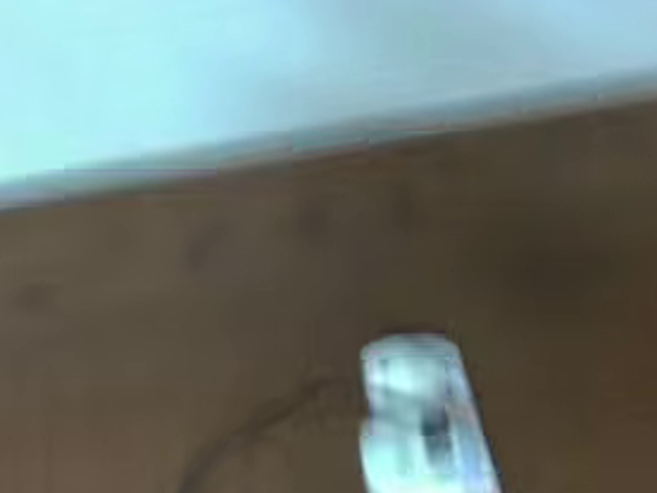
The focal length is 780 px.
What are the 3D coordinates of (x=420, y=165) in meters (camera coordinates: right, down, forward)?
(0.074, -0.066, 0.641)

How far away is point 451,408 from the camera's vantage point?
50.8 centimetres

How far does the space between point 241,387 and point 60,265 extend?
0.183m

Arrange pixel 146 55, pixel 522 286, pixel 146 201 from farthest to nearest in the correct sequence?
1. pixel 146 201
2. pixel 522 286
3. pixel 146 55

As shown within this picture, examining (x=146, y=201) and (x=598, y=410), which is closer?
(x=598, y=410)

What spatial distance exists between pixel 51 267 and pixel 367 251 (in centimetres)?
25.1

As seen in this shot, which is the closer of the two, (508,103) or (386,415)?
(386,415)

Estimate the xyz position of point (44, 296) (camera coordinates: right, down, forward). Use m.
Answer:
(-0.223, 0.039, 0.591)

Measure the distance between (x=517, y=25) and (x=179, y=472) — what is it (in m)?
0.401

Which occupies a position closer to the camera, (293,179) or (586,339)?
(586,339)

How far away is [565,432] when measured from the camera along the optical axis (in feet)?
1.723

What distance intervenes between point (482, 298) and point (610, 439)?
12.9 cm

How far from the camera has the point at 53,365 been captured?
56.1cm

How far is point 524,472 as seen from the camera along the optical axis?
51.1 cm

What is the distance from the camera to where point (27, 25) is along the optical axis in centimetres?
50.3

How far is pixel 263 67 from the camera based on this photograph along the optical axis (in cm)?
57.0

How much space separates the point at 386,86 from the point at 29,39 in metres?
0.266

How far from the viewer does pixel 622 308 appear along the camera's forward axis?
0.569 metres

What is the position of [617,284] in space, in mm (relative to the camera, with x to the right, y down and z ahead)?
(211, 28, 578)

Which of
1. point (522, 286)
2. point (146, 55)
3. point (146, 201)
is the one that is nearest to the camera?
point (146, 55)

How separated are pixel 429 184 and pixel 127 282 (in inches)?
9.95

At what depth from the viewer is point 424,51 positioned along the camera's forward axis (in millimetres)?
583

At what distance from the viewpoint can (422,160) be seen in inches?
25.36
